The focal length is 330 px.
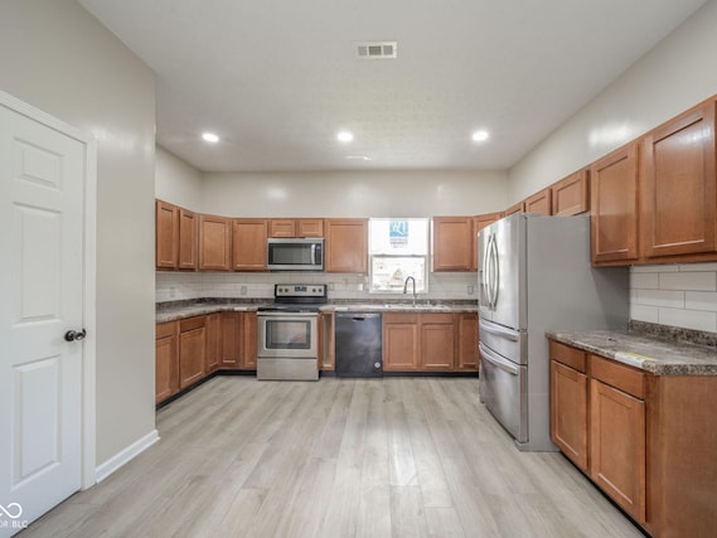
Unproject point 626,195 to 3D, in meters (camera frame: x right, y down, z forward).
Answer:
(1.74, -0.47, 2.07)

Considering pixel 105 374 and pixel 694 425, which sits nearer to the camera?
pixel 694 425

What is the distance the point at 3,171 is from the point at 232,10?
1.47 meters

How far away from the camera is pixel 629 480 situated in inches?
65.2

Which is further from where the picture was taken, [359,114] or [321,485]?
[359,114]

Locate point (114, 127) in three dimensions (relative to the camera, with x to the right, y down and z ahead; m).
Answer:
(-1.63, -0.94, 2.30)

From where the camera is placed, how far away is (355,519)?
1.80 metres

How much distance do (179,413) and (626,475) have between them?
355 cm

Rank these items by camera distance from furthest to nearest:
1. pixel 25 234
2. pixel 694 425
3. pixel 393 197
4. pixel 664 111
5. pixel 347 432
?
pixel 393 197 > pixel 347 432 > pixel 664 111 > pixel 25 234 > pixel 694 425

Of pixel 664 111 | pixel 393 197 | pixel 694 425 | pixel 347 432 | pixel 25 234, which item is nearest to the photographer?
pixel 694 425

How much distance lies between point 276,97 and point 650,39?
279cm

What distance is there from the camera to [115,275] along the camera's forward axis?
230cm

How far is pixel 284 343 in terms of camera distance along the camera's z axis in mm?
4388

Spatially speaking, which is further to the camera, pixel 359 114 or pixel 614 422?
pixel 359 114

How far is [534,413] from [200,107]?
394 cm

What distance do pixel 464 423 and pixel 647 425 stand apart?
5.29 feet

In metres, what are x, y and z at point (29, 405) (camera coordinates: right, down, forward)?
(-1.69, 0.70, 1.80)

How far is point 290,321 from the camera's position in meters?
4.40

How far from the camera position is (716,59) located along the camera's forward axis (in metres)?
1.78

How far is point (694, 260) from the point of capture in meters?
1.62

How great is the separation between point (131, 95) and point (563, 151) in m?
3.82

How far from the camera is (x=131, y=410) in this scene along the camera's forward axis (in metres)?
2.44

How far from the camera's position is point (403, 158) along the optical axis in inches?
172
